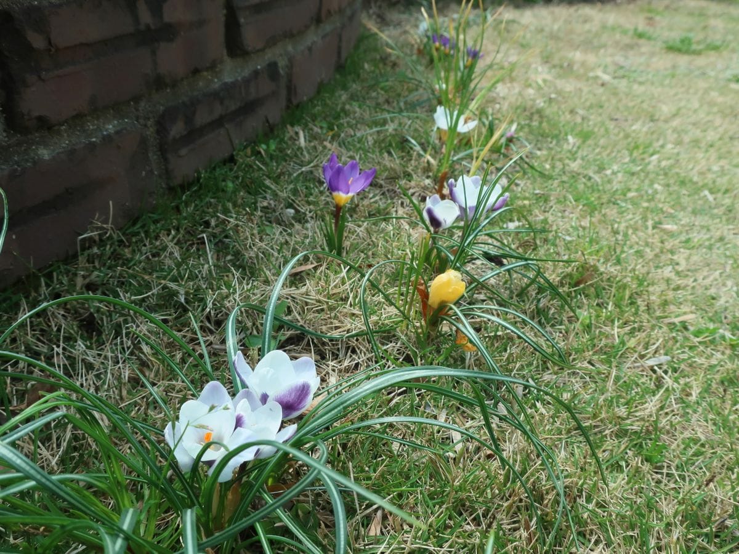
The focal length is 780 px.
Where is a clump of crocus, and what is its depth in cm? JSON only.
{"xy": [223, 429], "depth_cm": 50.3}
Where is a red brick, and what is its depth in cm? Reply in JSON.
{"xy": [82, 86], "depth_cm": 68.9}
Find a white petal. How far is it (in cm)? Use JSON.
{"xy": [178, 447], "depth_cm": 49.0}
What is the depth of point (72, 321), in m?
0.69
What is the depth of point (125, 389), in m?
0.65
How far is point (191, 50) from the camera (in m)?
0.81
